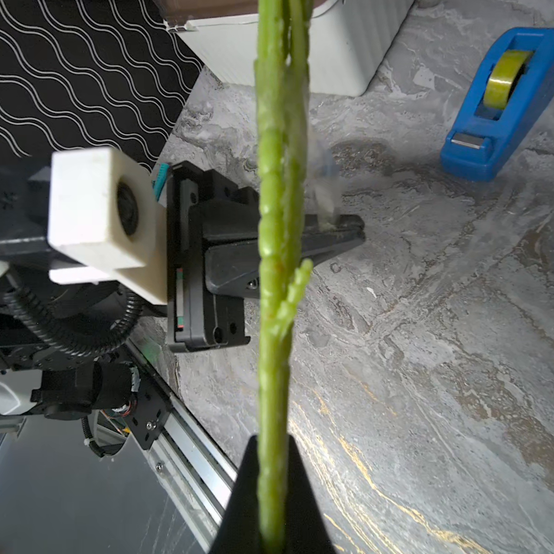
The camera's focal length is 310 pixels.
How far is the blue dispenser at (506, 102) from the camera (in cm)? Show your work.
True span ≈ 6.5 cm
Edges: (471, 85), (537, 118)
Span in pixels = √((537 − 471)² + (118 − 85)²) = 74 px
Depth = focal length × true span / span in pixels = 310 × 6.5 / 74 = 27.2 cm
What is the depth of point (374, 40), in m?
0.372
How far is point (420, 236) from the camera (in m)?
0.330
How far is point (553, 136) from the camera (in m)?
0.290
